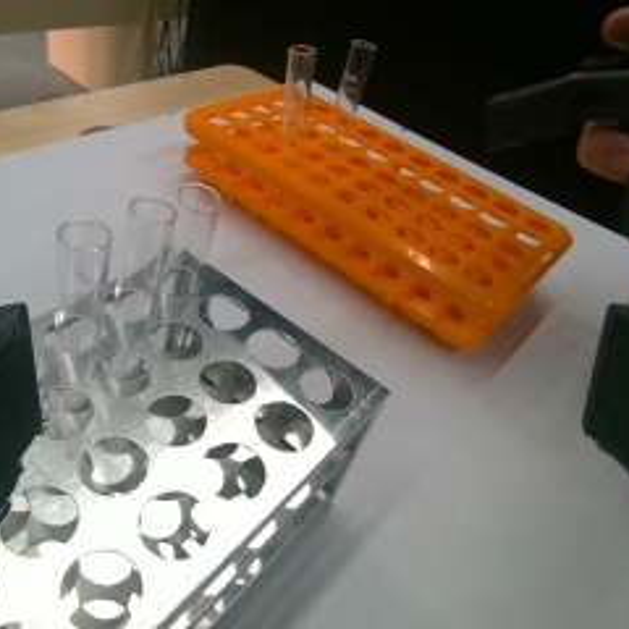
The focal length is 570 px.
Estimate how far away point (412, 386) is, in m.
0.30
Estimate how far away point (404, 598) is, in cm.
21.7
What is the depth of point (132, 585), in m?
0.13
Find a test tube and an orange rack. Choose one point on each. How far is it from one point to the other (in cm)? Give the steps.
Test tube: pixel (360, 53), depth ≈ 34.5 cm
Orange rack: pixel (425, 237), depth ≈ 32.1 cm
Difference in the image plane ≈ 12.0 cm
Depth difference = 34.5 - 32.1 = 2.4 cm
Total distance = sqrt(difference in the image plane^2 + depth difference^2) = sqrt(12.0^2 + 2.4^2) = 12.2 cm
